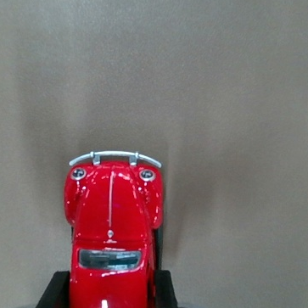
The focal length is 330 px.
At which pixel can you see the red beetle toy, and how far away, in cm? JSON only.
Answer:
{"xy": [110, 277], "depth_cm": 13.4}

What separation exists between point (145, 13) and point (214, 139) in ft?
0.22

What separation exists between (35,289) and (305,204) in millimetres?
148

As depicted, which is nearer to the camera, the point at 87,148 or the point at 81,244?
the point at 81,244

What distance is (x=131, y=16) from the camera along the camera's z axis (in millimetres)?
154

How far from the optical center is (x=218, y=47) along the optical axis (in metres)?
0.16

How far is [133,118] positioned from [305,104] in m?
0.08

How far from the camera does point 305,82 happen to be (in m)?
0.16

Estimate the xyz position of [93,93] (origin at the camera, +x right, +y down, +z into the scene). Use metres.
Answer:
(-0.029, -0.029, 0.158)

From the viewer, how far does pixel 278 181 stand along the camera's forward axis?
0.17 meters

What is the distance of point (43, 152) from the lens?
16.2 cm

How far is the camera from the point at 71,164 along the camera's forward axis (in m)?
0.16

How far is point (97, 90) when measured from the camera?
0.16 metres

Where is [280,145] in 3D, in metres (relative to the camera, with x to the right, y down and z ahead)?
(0.061, -0.004, 0.164)

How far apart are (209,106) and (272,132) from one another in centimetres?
3.3

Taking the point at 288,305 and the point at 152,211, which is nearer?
the point at 152,211

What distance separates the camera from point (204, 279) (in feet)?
0.57

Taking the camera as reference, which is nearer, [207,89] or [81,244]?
[81,244]
